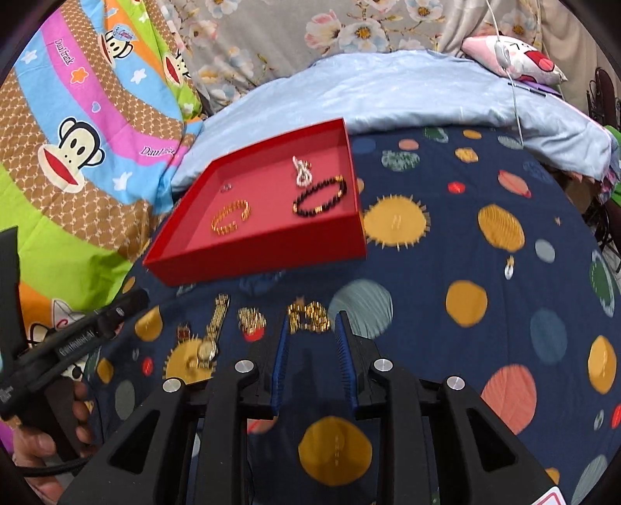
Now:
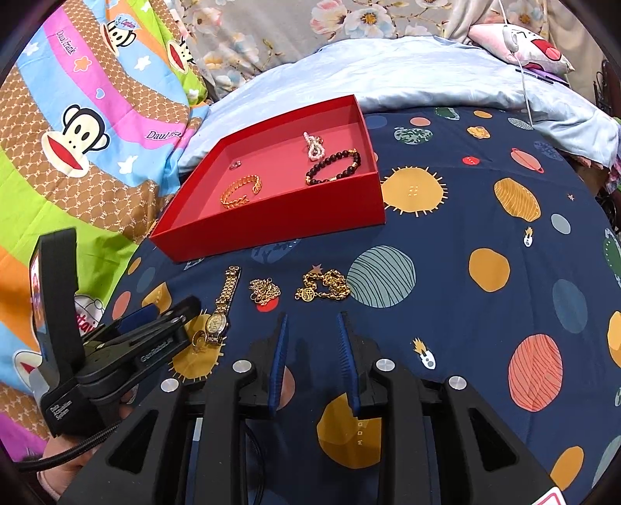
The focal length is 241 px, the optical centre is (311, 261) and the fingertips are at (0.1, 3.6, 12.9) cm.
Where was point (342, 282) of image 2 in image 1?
[323, 315]
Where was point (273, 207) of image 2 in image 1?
[260, 239]
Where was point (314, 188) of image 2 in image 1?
[299, 223]
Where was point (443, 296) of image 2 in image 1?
[419, 331]
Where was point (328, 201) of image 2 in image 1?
[312, 235]
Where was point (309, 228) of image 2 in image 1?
[293, 260]
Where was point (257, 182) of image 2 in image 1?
[246, 208]
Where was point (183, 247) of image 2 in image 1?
[175, 272]
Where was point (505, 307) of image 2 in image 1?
[480, 340]
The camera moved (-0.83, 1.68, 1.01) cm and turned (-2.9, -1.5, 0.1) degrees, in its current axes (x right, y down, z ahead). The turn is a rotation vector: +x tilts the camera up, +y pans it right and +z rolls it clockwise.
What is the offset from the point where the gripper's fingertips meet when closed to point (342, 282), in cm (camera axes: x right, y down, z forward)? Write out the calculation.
In image 1: (323, 315)
Lens distortion: small
Without the rotation = (323, 315) rotated by (2.9, 1.5, -0.1) degrees = (329, 302)
Shift in y = 302 - 282 = 20 px
Pixels from centre = 302 - 261 = 41 px
Depth = (focal length * move down - pixels from centre * move ahead) / shift = (241 * 1.68 - 41 * 1.01) / 20 = (404.88 - 41.41) / 20 = 363.47 / 20 = 18.2 cm
Right of the camera = (x - centre x) * depth / focal length = (342 - 311) * 18.2 / 241 = 2.3 cm
Down from the camera = (y - centre y) * depth / focal length = (282 - 261) * 18.2 / 241 = 1.6 cm
Offset = (right, down, depth) - fingertips = (2.3, 1.6, 18.2) - (0.1, 3.6, 12.9) = (2.2, -2.0, 5.3) cm
Would the fingertips close on that exact spot? no
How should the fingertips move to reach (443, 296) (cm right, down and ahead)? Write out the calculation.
In image 1: (419, 331)
Lens distortion: too large to triangulate
Depth: about 13.9 cm
Right of the camera: about 8.6 cm
Down from the camera: about 2.3 cm
Offset = (right, down, depth) - fingertips = (8.6, 2.3, 13.9) - (0.1, 3.6, 12.9) = (8.5, -1.3, 1.0) cm
Would the fingertips close on that exact spot? no
